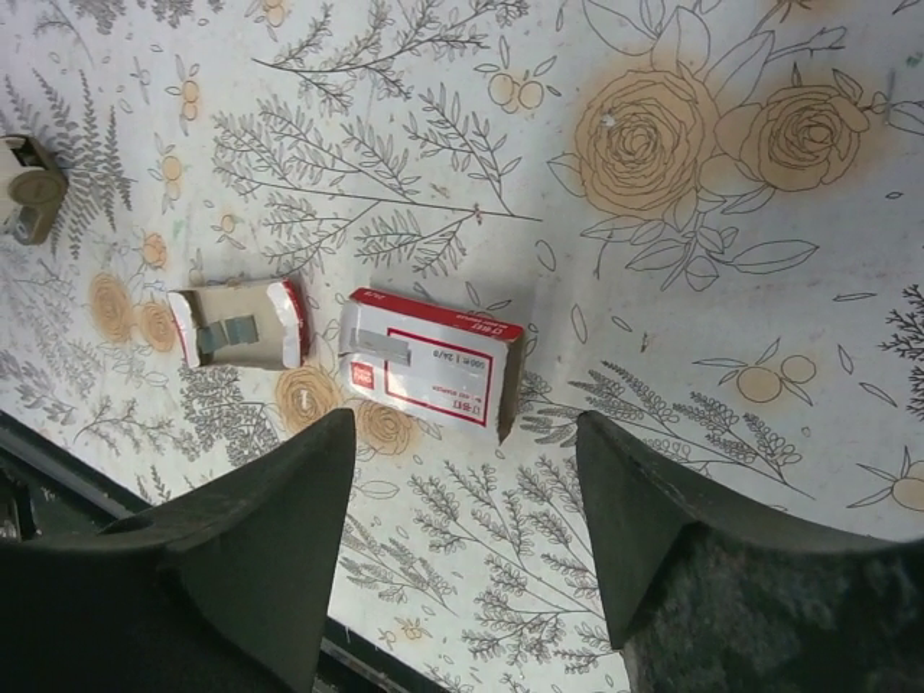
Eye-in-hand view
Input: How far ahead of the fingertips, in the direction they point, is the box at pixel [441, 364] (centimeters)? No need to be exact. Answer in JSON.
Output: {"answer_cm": 4}
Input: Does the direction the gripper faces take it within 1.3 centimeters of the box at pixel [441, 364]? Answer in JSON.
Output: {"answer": false}
